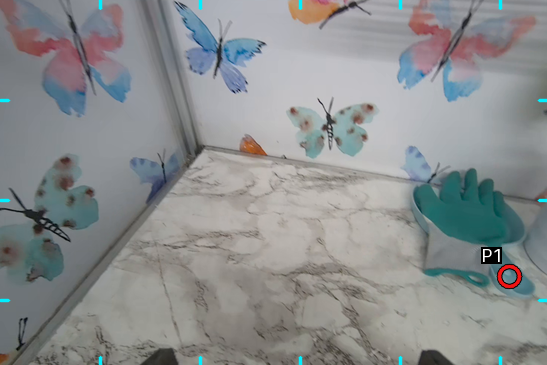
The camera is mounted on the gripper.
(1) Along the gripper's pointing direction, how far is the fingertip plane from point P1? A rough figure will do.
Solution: 6 inches.
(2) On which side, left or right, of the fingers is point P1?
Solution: Pretty sure it's right.
